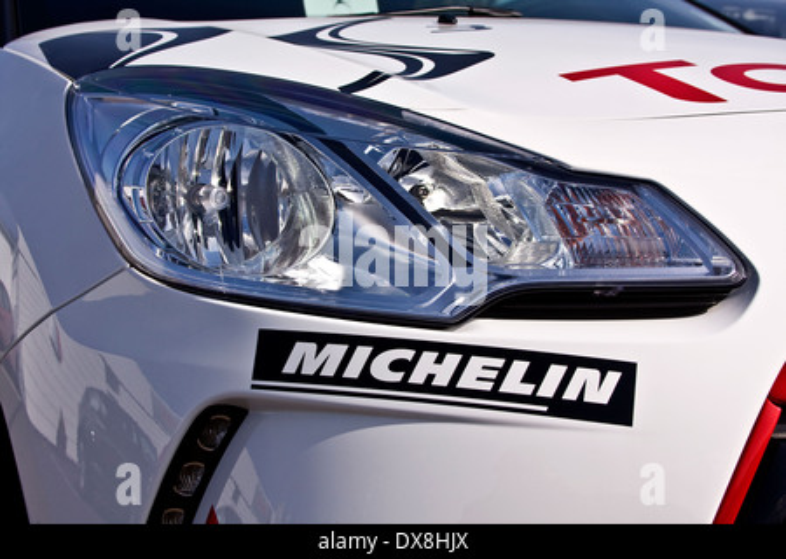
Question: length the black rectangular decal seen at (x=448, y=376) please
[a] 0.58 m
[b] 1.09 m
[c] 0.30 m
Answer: c

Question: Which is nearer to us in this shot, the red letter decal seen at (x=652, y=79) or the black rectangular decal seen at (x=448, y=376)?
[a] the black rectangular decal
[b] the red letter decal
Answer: a

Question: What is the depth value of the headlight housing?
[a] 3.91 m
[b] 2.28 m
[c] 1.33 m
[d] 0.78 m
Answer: c

